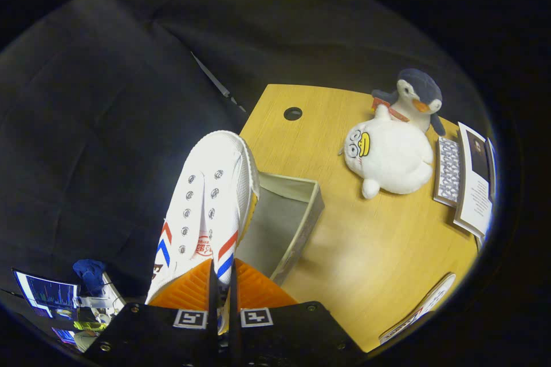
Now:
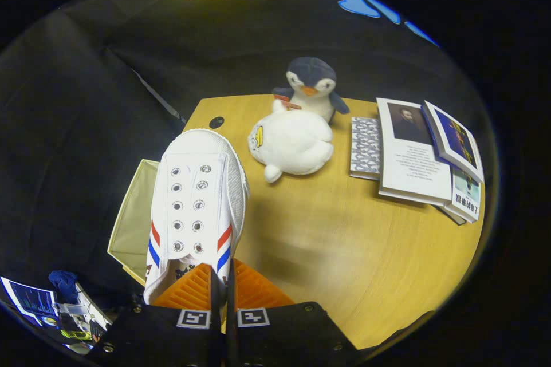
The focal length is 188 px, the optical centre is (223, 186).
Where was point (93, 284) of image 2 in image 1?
[124, 275]
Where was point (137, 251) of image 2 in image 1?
hidden
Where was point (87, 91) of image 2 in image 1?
[131, 67]
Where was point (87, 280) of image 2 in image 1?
[118, 271]
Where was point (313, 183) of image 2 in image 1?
[401, 202]
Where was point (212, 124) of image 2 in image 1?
[286, 115]
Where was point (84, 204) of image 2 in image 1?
[124, 192]
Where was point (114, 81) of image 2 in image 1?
[164, 57]
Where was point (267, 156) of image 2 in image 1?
[372, 169]
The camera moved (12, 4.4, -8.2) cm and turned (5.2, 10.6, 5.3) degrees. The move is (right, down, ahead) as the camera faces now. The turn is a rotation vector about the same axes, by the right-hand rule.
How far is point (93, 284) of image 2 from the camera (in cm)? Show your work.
Same point in image 1: (124, 275)
Lens distortion: too large to triangulate
Depth ≈ 82.2 cm
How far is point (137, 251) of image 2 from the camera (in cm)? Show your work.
Same point in image 1: hidden, so can't triangulate
Depth ≈ 43.2 cm
